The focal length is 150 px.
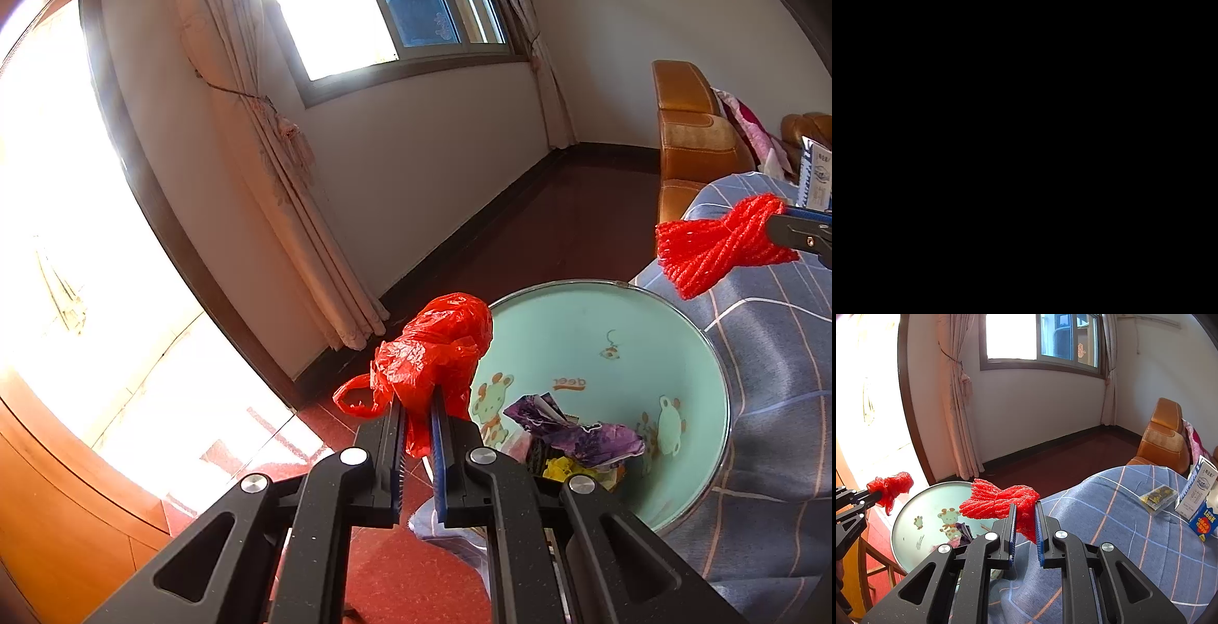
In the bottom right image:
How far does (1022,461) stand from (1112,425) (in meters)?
1.74

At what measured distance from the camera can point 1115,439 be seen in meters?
2.02

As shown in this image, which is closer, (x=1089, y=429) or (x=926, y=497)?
(x=926, y=497)

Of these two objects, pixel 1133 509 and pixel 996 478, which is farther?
pixel 996 478

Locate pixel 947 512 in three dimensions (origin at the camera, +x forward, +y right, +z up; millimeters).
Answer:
(321, -190, -103)

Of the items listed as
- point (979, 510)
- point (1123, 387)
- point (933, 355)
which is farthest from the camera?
point (1123, 387)

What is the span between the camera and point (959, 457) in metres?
0.95

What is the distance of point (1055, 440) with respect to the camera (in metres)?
1.69

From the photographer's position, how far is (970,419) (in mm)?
899

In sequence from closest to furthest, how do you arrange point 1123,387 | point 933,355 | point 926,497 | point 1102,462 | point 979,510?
point 979,510, point 926,497, point 933,355, point 1102,462, point 1123,387

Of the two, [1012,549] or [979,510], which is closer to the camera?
[1012,549]

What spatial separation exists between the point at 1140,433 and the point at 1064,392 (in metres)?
1.52

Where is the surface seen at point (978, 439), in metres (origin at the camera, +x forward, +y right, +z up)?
(1.130, -0.376, 0.230)

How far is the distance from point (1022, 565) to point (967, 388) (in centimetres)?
91.0

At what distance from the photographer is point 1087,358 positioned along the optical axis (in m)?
1.53

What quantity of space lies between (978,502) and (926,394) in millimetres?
955

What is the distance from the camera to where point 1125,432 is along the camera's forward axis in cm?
208.8

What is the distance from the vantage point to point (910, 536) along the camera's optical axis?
0.23 meters

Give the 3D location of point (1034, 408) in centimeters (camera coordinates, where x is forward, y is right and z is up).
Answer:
(131.6, 6.8, 55.0)

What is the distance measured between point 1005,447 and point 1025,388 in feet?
1.79

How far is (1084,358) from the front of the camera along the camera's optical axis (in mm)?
1505

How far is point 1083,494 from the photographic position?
0.824ft

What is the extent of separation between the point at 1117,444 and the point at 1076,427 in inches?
27.42
